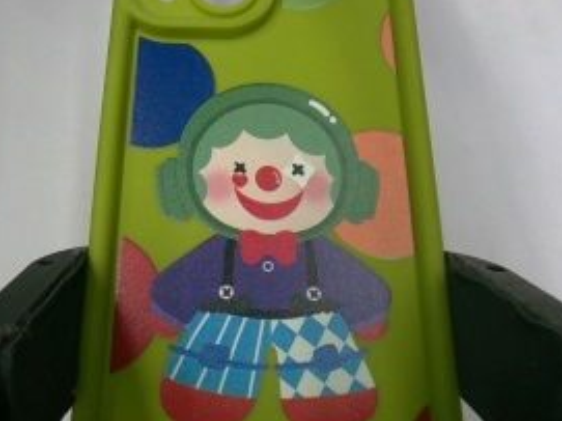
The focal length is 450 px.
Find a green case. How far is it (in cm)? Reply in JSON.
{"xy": [268, 372], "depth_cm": 7.8}
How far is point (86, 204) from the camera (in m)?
0.191
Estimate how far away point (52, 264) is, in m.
0.081
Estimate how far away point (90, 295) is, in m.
0.081
